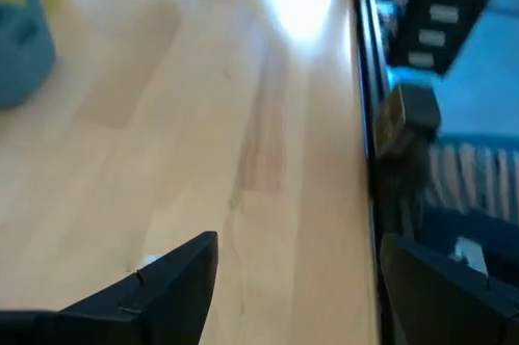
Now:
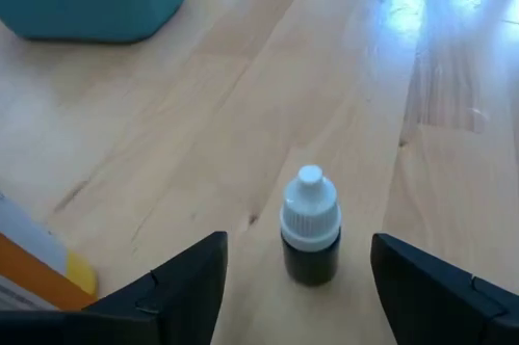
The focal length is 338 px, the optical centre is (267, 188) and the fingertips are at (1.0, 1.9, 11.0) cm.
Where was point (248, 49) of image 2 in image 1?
[119, 117]
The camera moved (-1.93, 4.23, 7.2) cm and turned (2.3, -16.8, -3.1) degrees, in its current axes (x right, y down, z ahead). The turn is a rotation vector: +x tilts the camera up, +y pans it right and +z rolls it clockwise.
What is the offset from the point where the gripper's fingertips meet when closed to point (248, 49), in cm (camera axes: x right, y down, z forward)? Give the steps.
In image 1: (119, 117)
Lens distortion: small
Corrected for the turn = (119, 117) rotated by (-2.3, 16.8, 3.1) degrees = (230, 131)
Shift in y = 131 - 49 = 82 px
Pixels from centre = 131 - 188 = -57 px
Depth = (focal length · move down - pixels from centre · move ahead) / shift = (338 · 4.23 - (-57) · 7.2) / 82 = (1429.74 - (-410.4)) / 82 = 1840.14 / 82 = 22.4 cm
Right of the camera = (x - centre x) · depth / focal length = (248 - 267) · 22.4 / 338 = -1.3 cm
Down from the camera = (y - centre y) · depth / focal length = (49 - 188) · 22.4 / 338 = -9.2 cm
Offset = (right, down, depth) - fingertips = (-1.3, -9.2, 22.4) - (1.0, 1.9, 11.0) = (-2.3, -11.1, 11.4) cm
Is that point where the fingertips would close? no
